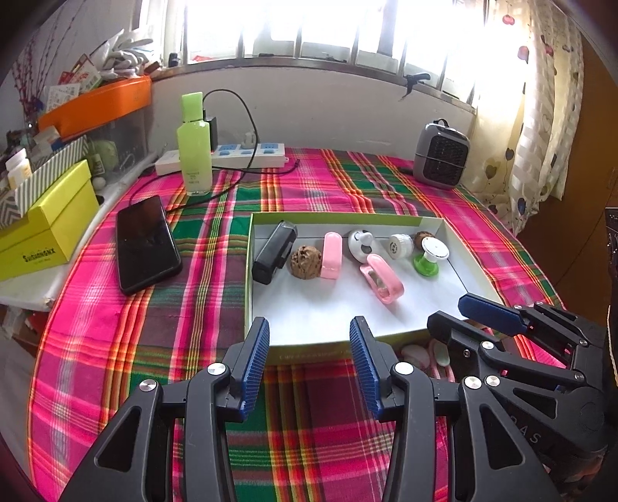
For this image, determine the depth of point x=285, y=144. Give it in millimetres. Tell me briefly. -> The range from the camera to point x=285, y=144 is 559 millimetres.
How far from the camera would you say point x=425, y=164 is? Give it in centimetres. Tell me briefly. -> Point x=425, y=164 lies at roughly 40.5 centimetres from the camera.
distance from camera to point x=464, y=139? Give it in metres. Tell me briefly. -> In this image, the depth of point x=464, y=139 is roughly 0.358 metres.
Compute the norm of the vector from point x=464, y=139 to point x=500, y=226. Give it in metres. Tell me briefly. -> Between point x=464, y=139 and point x=500, y=226, the distance is 0.193 metres.
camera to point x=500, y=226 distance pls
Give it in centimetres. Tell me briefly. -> Relative to the camera, point x=500, y=226 sits at a depth of 37.1 centimetres.
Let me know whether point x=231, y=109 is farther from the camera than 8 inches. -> yes
